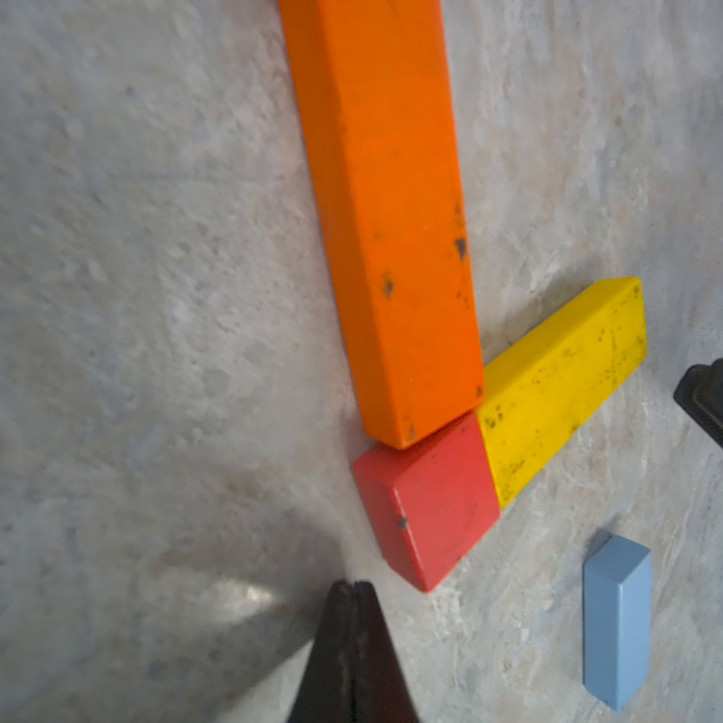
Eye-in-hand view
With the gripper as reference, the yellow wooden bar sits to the right.
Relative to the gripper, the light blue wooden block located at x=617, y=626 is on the right.
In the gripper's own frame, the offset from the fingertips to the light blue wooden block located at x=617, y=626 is 4.2 inches right, 2.9 inches down and 1.5 inches forward.
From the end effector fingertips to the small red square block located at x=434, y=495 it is 1.2 inches.
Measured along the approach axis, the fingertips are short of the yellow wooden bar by 1.6 inches.
